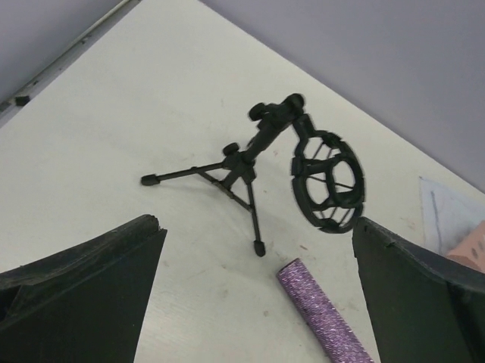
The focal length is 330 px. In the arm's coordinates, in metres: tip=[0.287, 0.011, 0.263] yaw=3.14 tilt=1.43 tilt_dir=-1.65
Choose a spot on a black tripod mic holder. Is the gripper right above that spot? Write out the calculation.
Black tripod mic holder: pixel (239, 161)
Going straight down, the gripper lands at: (152, 308)
Error right in the image ~ 0.056 m
Error up in the image ~ 0.152 m
Image right, in the arm's axes = (cos(yaw), sin(yaw)) = (cos(3.14), sin(3.14)) = (-1.000, 0.002)
Image up, in the arm's axes = (-sin(yaw), cos(yaw)) = (-0.002, -1.000)
Move = error right * image right + error up * image up = 0.056 * (-1.000, 0.002) + 0.152 * (-0.002, -1.000) = (-0.056, -0.152) m
New position = tip + move = (0.287, 0.011) + (-0.056, -0.152) = (0.231, -0.141) m
Distance to move = sqrt((-0.056)**2 + (-0.152)**2) = 0.162 m
Lined up (within 0.02 m)? 0.162 >= 0.02, so no
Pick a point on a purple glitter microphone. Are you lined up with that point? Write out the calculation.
Purple glitter microphone: pixel (322, 318)
Going straight down, the gripper lands at: (152, 308)
Error right in the image ~ 0.191 m
Error up in the image ~ -0.002 m
Image right, in the arm's axes = (cos(yaw), sin(yaw)) = (cos(3.14), sin(3.14)) = (-1.000, 0.002)
Image up, in the arm's axes = (-sin(yaw), cos(yaw)) = (-0.002, -1.000)
Move = error right * image right + error up * image up = 0.191 * (-1.000, 0.002) + (-0.002) * (-0.002, -1.000) = (-0.191, 0.002) m
New position = tip + move = (0.287, 0.011) + (-0.191, 0.002) = (0.096, 0.013) m
Distance to move = sqrt((-0.191)**2 + 0.002**2) = 0.191 m
Lined up (within 0.02 m)? 0.191 >= 0.02, so no
